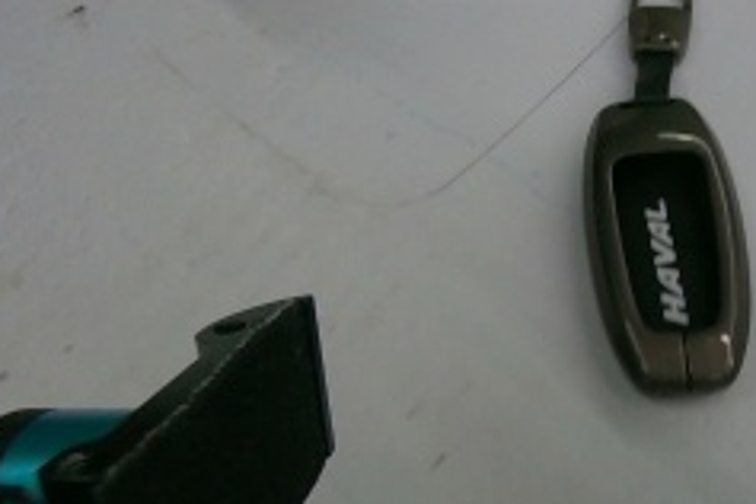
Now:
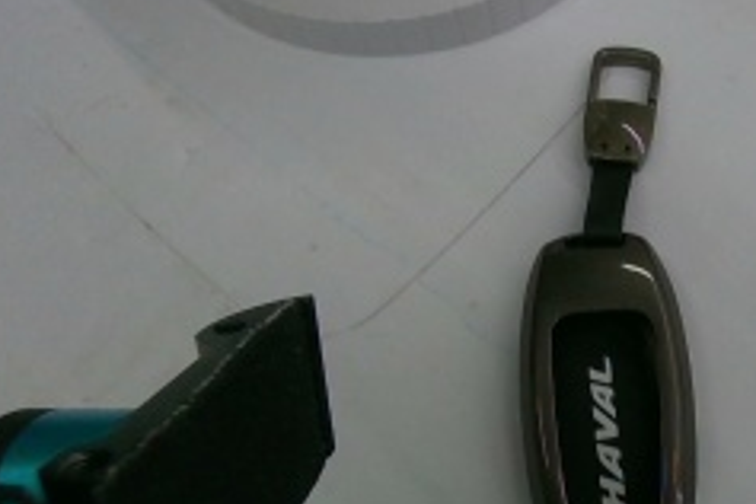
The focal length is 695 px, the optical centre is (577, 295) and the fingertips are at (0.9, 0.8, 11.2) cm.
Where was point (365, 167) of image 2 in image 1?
[434, 72]
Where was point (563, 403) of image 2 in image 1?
[625, 232]
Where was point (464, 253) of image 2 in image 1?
[525, 134]
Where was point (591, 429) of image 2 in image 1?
[651, 255]
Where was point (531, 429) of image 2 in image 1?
[597, 252]
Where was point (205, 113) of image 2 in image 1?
[292, 39]
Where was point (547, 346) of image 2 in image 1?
[608, 181]
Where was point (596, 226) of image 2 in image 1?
[645, 94]
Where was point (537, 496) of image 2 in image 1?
[606, 309]
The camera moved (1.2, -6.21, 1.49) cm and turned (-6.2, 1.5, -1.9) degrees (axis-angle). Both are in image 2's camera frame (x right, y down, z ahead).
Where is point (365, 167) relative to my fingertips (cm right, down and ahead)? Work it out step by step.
Same point in image 1: (434, 72)
Lens distortion: small
Corrected for the turn = (434, 72) rotated by (6.2, -1.5, 1.9) degrees = (418, -21)
Disparity in y = -21 - 167 = -188 px
Pixels from centre = -21 - 295 = -316 px
Depth = (focal length · move down - pixels from centre · move ahead) / disparity = (695 · (-6.21) - (-316) · 1.49) / (-188) = (-4315.95 - (-470.84)) / (-188) = -3845.11 / (-188) = 20.5 cm
Right of the camera = (x - centre x) · depth / focal length = (365 - 577) · 20.5 / 695 = -6.3 cm
Down from the camera = (y - centre y) · depth / focal length = (167 - 295) · 20.5 / 695 = -3.8 cm
From the fingertips = (right, down, depth) - fingertips = (-6.3, -3.8, 20.5) - (0.9, 0.8, 11.2) = (-7.2, -4.6, 9.3) cm
Between the fingers? no
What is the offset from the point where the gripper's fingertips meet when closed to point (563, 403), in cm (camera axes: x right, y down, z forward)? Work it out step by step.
Same point in image 1: (625, 232)
Lens distortion: small
Corrected for the turn = (625, 232) rotated by (6.2, -1.5, 1.9) degrees = (611, 157)
Disparity in y = 157 - 403 = -246 px
Pixels from centre = 157 - 295 = -138 px
Depth = (focal length · move down - pixels from centre · move ahead) / disparity = (695 · (-6.21) - (-138) · 1.49) / (-246) = (-4315.95 - (-205.62)) / (-246) = -4110.33 / (-246) = 16.7 cm
Right of the camera = (x - centre x) · depth / focal length = (563 - 577) · 16.7 / 695 = -0.3 cm
Down from the camera = (y - centre y) · depth / focal length = (403 - 295) · 16.7 / 695 = 2.6 cm
From the fingertips = (right, down, depth) - fingertips = (-0.3, 2.6, 16.7) - (0.9, 0.8, 11.2) = (-1.2, 1.8, 5.5) cm
Between the fingers? no
